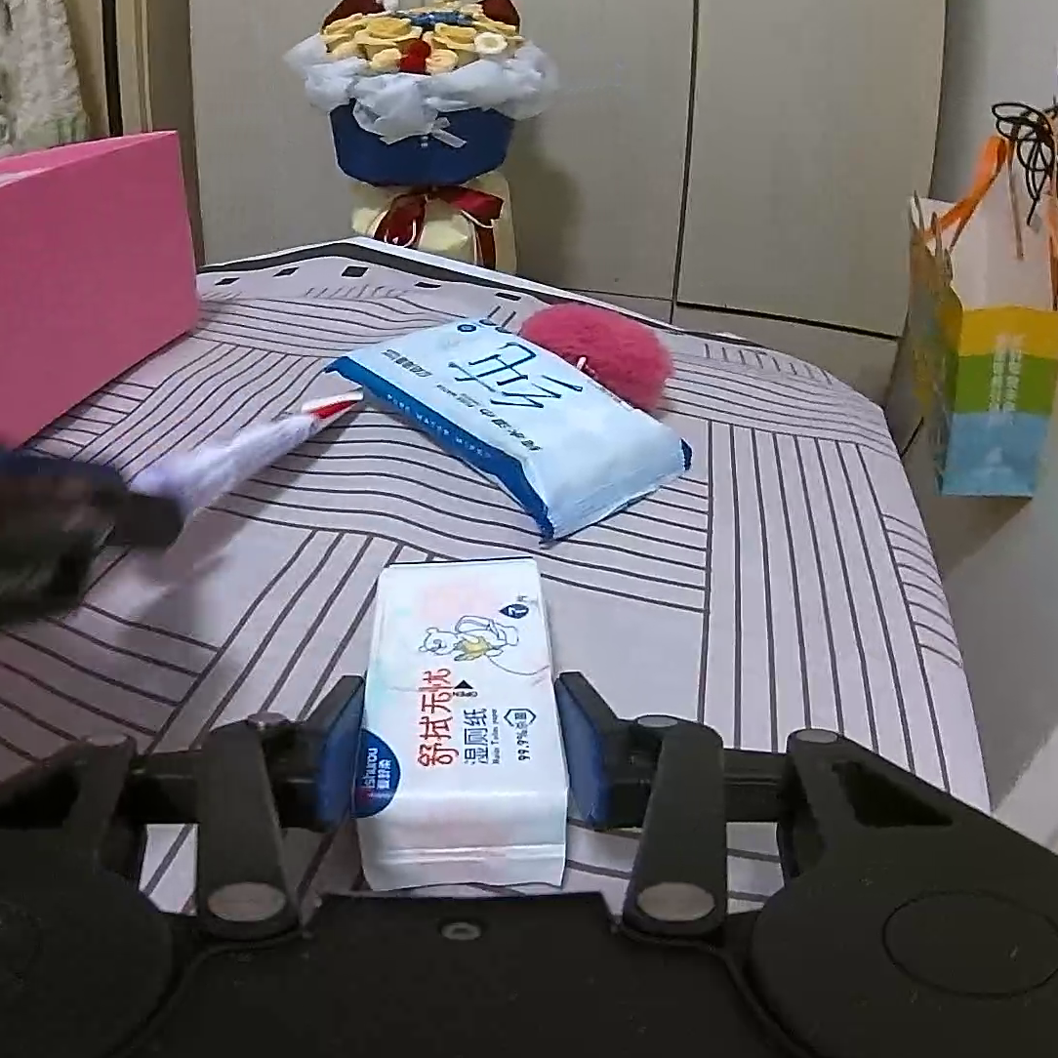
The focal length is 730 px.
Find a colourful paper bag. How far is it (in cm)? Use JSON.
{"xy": [987, 378], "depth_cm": 48.1}
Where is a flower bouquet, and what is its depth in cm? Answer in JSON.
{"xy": [424, 105], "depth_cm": 62.1}
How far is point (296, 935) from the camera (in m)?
0.053
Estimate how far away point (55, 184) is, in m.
0.252
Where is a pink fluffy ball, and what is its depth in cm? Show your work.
Pixel: (595, 344)
Endpoints: (545, 306), (666, 383)
Size in pixels = √((666 - 545)² + (383 - 306)²) = 143 px
True size ≈ 6.2 cm
Depth = focal length · true size / size in pixels = 730 · 6.2 / 143 = 31.7 cm
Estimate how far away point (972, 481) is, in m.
0.550
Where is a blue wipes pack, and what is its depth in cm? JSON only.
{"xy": [516, 417], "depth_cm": 25.1}
